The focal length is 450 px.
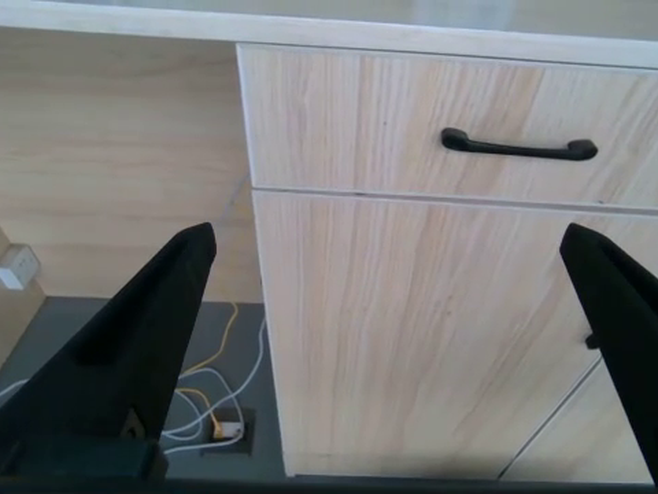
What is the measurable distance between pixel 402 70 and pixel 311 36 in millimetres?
60

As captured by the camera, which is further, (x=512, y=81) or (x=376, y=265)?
(x=376, y=265)

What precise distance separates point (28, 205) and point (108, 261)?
21.9 cm

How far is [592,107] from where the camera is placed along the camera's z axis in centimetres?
30.1

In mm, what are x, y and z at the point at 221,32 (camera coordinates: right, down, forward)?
(-63, -127, 281)

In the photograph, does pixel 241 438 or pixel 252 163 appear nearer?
pixel 252 163

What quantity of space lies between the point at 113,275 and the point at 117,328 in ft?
4.208

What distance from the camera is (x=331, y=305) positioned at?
18.82 inches

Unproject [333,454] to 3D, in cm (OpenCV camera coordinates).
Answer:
(1.2, 37.7, 82.1)

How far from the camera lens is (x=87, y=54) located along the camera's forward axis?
0.840m

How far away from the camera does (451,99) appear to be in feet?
0.993

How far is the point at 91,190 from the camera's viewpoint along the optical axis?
1.057 metres

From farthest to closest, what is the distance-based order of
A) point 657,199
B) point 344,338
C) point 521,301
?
point 344,338
point 521,301
point 657,199

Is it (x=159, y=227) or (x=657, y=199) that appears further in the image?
(x=159, y=227)

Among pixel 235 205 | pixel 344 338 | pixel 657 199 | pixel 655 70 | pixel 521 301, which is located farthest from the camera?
pixel 235 205

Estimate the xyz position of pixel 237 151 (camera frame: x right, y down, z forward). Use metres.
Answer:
(-0.181, -0.191, 0.951)

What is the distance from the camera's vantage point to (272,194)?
14.58 inches

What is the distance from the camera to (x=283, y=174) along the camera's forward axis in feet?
1.166

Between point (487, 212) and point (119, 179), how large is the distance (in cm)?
88.5

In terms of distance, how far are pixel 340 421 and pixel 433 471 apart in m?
0.295

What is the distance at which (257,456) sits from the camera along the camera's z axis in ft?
3.419

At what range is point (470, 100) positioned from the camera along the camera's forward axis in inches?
11.92

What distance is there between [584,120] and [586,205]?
84mm
